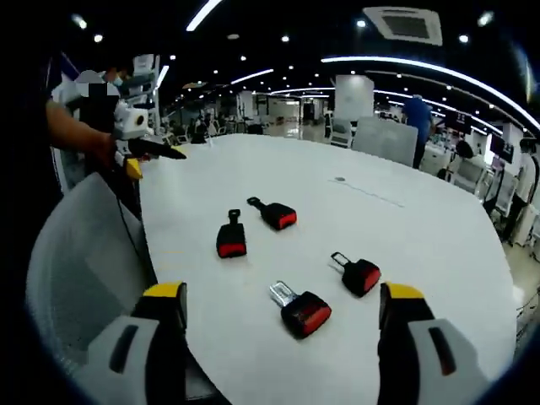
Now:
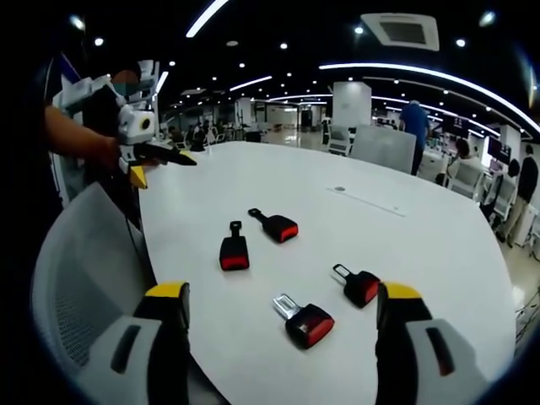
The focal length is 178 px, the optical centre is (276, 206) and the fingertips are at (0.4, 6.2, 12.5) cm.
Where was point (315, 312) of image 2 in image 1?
[312, 300]
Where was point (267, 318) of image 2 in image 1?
[262, 306]
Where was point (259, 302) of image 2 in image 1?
[255, 289]
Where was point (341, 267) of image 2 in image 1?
[339, 255]
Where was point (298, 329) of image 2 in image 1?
[294, 318]
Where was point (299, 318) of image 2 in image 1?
[295, 306]
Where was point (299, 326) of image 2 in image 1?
[295, 314]
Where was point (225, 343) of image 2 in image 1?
[223, 334]
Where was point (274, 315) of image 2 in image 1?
[270, 302]
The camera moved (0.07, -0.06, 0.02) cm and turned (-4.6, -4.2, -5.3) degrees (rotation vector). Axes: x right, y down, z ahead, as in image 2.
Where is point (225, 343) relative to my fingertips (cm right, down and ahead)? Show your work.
Match in image 1: (223, 334)
Lens distortion: too large to triangulate
Depth ≈ 16.8 cm
Right of the camera ≈ -6.4 cm
Down from the camera ≈ 17.3 cm
Offset = (right, down, depth) - fingertips = (-6.4, 17.3, 16.8) - (0.4, 6.2, 12.5) = (-6.8, 11.1, 4.3) cm
Between the fingers? no
